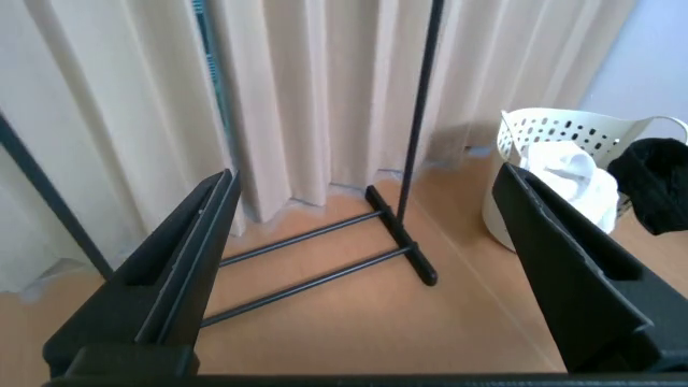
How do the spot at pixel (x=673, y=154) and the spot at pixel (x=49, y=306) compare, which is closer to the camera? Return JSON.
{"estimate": "spot at pixel (x=673, y=154)"}
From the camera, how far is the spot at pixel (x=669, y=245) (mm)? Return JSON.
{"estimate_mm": 1105}
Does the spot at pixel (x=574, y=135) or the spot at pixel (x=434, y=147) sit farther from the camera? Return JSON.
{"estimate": "spot at pixel (x=434, y=147)"}
